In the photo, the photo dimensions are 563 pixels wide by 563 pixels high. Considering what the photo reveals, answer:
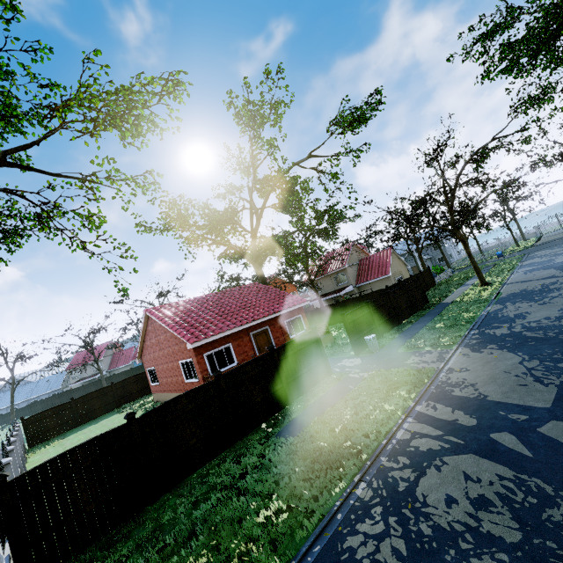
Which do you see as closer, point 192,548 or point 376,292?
point 192,548

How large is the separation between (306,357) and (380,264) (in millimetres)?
28223

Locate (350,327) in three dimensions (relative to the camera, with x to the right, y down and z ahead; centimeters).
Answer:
(401, 268, 1633)

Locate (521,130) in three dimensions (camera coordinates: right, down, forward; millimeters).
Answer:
(16512, -10392, 19391)

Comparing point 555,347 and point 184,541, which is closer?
point 184,541

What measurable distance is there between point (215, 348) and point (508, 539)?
49.8ft

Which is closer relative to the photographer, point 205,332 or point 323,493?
point 323,493

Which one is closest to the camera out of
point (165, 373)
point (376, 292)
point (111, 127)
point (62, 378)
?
point (111, 127)

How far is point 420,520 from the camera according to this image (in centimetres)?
485

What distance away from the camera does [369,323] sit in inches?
699

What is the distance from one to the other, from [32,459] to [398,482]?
23.7 meters

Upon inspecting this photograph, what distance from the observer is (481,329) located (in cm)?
1364

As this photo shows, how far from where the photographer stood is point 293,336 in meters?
21.8

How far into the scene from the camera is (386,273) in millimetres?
36219

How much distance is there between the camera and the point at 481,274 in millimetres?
24422

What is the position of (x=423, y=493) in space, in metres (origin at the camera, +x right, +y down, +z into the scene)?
(2.72, 4.05, 5.39)

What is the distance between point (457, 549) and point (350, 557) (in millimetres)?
1652

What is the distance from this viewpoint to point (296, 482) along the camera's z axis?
6836 millimetres

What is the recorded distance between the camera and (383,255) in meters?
38.9

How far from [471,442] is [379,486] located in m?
2.33

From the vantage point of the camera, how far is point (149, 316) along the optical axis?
20.5m

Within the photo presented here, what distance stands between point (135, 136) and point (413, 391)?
64.9ft

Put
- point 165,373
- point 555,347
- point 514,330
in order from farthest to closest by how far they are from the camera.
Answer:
point 165,373 > point 514,330 > point 555,347
